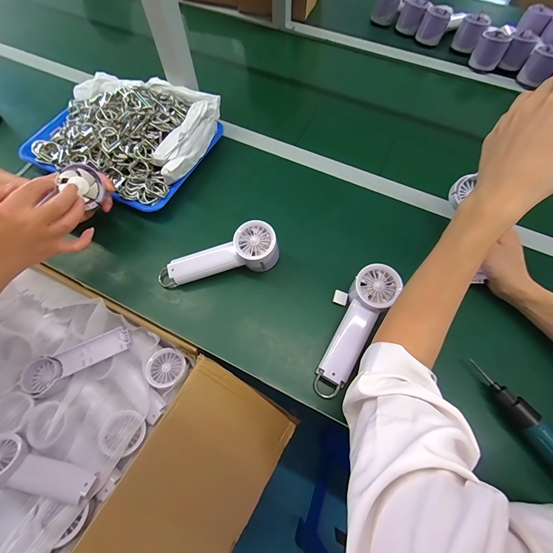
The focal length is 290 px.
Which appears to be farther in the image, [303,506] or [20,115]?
[303,506]

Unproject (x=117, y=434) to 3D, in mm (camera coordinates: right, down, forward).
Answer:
(-239, 238, 434)

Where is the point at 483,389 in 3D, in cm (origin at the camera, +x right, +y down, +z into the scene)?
(28.5, 15.5, 39.7)

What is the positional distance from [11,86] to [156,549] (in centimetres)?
100.0

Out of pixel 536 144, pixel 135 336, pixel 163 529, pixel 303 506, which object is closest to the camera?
pixel 536 144

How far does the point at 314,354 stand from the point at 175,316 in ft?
0.716

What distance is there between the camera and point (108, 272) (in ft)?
1.547

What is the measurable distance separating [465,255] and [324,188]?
1.073ft

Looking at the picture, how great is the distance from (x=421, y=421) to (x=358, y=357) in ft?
0.495

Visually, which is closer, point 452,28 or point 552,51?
point 552,51

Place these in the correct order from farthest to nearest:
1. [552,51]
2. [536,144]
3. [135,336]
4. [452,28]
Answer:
[452,28]
[552,51]
[135,336]
[536,144]

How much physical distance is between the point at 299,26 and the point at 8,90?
29.51 inches

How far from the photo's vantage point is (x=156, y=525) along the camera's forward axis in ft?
1.269

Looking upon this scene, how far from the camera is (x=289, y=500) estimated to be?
0.944 meters

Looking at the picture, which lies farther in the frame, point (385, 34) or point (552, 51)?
point (385, 34)

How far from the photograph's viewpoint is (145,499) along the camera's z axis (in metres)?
0.383

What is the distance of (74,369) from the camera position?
1.504 feet

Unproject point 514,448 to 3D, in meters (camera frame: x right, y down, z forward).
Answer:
(0.303, 0.219, 0.366)

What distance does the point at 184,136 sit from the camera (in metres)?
0.498

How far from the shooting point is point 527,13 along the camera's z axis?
0.771m

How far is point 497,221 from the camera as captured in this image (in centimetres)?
25.9

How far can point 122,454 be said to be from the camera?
420 millimetres

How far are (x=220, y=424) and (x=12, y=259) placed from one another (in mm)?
360
